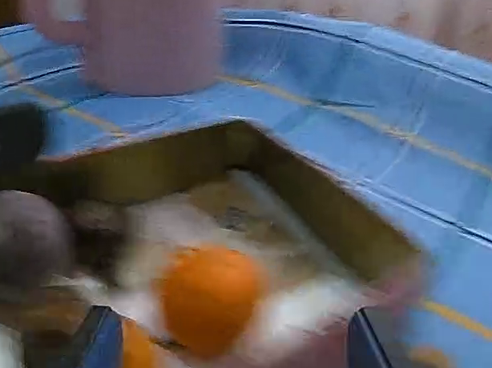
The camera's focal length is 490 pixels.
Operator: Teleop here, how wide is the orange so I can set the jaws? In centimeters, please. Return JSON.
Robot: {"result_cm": 4.2}
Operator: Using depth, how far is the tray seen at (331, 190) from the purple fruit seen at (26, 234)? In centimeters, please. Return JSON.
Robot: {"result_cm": 14.4}
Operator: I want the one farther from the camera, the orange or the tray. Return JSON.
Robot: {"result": "tray"}
